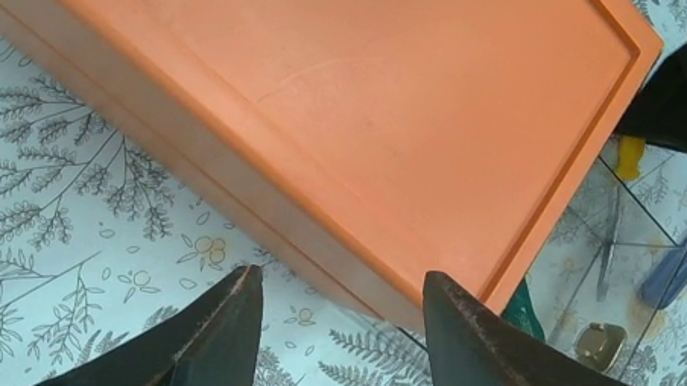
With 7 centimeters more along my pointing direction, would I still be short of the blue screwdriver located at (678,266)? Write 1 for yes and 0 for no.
1

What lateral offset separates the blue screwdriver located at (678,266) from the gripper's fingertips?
Close to 0.259 meters right.

